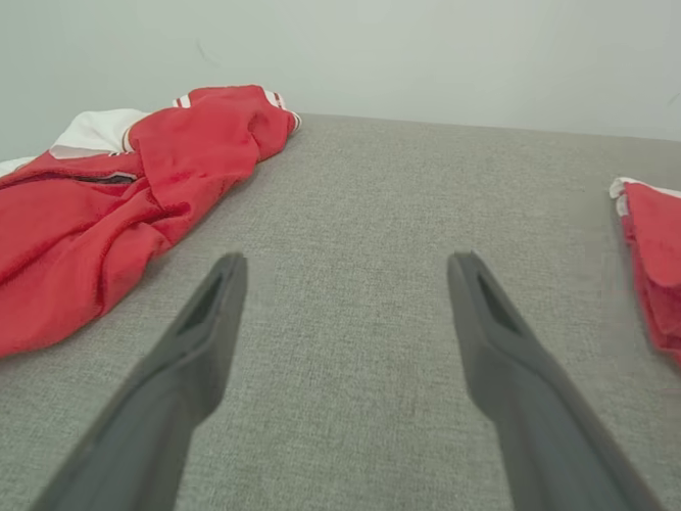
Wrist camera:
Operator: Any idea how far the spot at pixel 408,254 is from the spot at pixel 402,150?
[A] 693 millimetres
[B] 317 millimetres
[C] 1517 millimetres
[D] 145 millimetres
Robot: [D] 145 millimetres
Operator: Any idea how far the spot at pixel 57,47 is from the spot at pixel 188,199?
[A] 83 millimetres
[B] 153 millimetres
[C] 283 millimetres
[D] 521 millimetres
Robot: [D] 521 millimetres
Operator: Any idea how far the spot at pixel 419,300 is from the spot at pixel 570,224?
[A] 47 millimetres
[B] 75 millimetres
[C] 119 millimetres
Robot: [C] 119 millimetres
